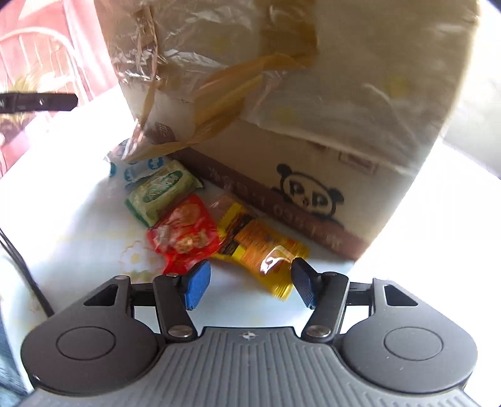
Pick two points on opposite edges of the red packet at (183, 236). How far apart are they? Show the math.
Physical size ≈ 4.9 cm
Edge pixels: (160, 253), (211, 217)
Apparent size = √((211 - 160)² + (253 - 217)²) = 62 px
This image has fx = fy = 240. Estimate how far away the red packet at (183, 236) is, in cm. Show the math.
Depth = focal length · physical size / apparent size = 240 · 4.9 / 62 = 19.0 cm
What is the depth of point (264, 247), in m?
0.167
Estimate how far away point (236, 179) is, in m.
0.189
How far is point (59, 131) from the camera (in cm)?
37.4
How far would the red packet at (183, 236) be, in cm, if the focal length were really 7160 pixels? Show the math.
Depth = focal length · physical size / apparent size = 7160 · 4.9 / 62 = 565.9 cm
